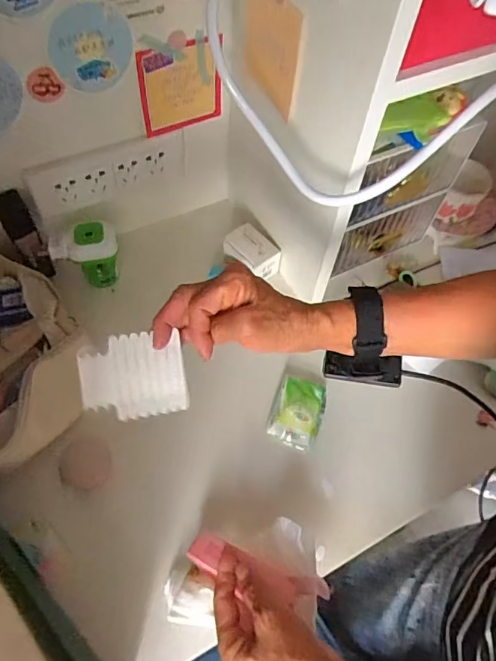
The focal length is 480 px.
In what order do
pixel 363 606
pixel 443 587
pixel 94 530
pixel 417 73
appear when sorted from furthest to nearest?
pixel 363 606 → pixel 443 587 → pixel 94 530 → pixel 417 73

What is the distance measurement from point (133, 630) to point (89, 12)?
0.57m

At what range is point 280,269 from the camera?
640 mm

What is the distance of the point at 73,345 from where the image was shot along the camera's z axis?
538 mm

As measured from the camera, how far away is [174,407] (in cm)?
39.2

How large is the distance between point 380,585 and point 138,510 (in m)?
0.48

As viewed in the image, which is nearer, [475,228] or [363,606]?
[475,228]

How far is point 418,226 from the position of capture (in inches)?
27.70

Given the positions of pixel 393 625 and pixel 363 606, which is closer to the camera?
pixel 393 625

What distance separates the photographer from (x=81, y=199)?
0.58 metres

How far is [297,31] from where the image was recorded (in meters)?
0.42

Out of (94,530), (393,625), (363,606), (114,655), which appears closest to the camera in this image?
(114,655)

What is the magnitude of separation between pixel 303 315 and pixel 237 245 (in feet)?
0.87

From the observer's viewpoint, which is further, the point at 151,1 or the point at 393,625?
the point at 393,625

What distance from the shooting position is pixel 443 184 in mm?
604

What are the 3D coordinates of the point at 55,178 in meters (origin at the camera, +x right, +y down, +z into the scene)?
(-0.219, -0.172, 0.543)

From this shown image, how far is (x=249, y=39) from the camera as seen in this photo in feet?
1.58

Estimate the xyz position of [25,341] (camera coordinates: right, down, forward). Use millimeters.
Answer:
(-254, 12, 547)

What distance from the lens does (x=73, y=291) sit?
2.130 ft

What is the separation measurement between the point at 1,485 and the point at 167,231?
37.6 centimetres

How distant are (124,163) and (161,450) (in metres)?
0.35

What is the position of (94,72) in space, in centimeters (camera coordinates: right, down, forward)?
(-15.2, -25.6, 47.5)

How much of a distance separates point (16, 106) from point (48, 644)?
0.48 meters
